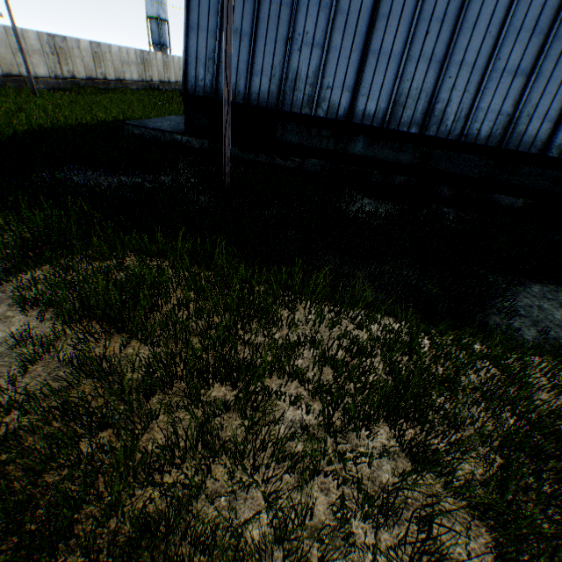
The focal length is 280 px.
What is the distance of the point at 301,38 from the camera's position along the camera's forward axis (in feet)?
35.0

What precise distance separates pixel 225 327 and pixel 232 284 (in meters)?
1.02

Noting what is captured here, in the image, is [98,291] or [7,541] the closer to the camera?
[7,541]

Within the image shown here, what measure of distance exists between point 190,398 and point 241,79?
12753 mm

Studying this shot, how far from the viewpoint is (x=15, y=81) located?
67.0 ft

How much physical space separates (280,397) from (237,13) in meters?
14.0

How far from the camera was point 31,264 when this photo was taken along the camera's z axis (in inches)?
202

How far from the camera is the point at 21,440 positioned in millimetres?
2797

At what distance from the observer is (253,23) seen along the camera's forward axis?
35.5ft

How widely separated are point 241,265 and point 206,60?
36.6 feet

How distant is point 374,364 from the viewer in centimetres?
426

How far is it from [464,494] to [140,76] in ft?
137

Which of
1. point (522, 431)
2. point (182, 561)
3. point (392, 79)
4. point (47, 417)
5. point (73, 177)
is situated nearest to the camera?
point (182, 561)

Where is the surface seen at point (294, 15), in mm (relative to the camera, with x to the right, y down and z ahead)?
(507, -9904, 10477)

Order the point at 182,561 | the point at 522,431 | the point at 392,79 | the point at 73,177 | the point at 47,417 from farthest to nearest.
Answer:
the point at 392,79, the point at 73,177, the point at 522,431, the point at 47,417, the point at 182,561

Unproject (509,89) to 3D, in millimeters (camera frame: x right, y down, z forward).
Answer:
(8083, -6780, 9930)

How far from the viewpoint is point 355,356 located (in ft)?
13.4

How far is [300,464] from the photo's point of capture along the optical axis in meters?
3.03

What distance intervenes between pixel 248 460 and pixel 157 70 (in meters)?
43.6

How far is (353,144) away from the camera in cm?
1167

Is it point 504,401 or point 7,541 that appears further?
point 504,401

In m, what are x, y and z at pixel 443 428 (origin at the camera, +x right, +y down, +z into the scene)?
(1.94, 1.75, 3.34)

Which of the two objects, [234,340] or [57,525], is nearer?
[57,525]
